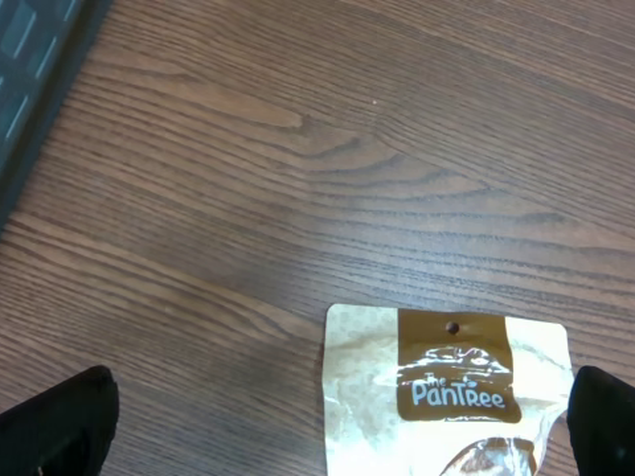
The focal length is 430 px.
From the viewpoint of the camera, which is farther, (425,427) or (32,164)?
(32,164)

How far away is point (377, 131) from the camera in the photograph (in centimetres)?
28.5

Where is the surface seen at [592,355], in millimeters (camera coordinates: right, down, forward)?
(178, 76, 269)

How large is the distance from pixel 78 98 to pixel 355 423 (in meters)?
0.267

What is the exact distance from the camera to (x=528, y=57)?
0.961 feet

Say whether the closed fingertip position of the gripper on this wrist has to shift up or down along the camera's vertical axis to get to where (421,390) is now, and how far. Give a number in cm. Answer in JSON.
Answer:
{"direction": "down", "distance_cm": 5.3}

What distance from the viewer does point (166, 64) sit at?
0.288 metres

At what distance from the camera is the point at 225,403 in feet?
0.860

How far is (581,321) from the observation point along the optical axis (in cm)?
27.2

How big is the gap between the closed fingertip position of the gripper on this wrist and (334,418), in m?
0.171

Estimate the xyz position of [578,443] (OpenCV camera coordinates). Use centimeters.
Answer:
(5.1, 4.0, 8.1)

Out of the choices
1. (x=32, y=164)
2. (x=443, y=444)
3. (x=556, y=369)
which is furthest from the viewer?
(x=32, y=164)

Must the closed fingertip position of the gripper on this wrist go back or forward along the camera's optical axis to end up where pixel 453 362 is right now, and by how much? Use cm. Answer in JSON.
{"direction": "forward", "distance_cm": 15.3}

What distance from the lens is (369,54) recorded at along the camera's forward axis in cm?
29.1

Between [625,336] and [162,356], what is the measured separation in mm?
297

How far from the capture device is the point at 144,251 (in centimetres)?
27.2

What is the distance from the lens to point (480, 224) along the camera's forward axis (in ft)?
0.912

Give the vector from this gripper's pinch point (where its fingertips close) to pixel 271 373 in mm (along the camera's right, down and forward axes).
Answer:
(-31, 49, 170)

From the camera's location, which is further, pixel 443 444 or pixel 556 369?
pixel 556 369

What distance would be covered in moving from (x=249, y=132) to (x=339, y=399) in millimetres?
176

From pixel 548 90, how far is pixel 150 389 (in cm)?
32.7

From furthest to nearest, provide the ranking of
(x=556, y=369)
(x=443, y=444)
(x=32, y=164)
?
(x=32, y=164), (x=556, y=369), (x=443, y=444)

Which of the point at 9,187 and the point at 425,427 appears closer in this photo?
the point at 425,427

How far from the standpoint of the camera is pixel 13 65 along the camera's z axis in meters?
0.216

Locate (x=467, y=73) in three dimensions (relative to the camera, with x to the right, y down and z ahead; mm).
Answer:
(104, -113, 291)

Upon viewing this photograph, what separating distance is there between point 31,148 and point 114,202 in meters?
0.056

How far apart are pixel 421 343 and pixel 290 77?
0.191 m
